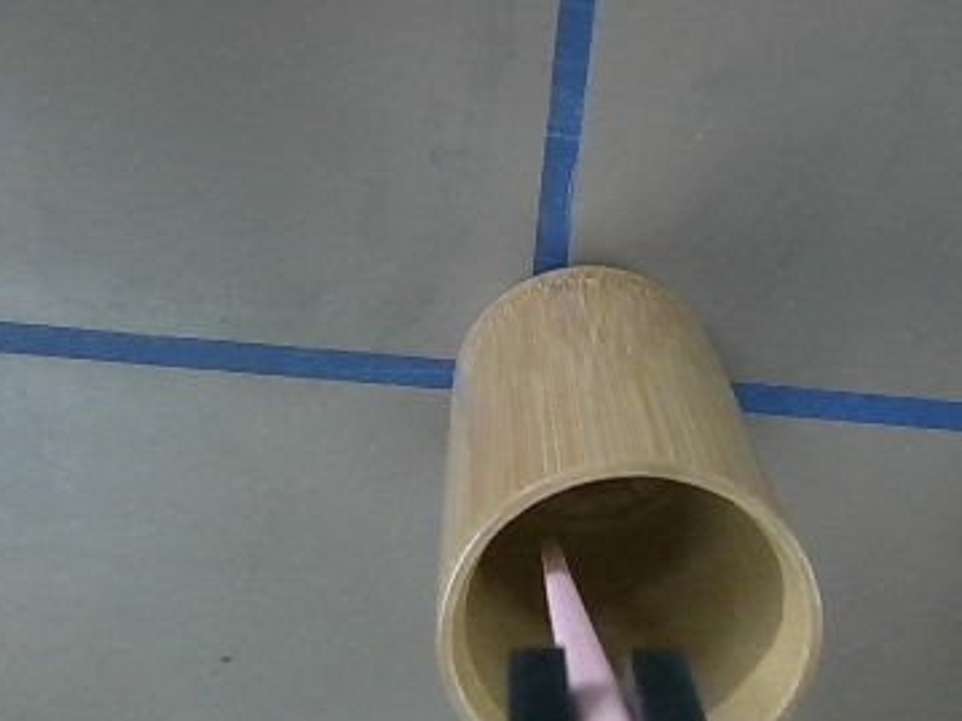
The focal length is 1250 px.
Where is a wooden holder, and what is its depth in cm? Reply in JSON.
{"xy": [596, 419], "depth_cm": 27.0}
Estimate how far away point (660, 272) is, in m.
0.368
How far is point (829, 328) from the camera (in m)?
0.374
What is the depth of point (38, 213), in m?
0.362
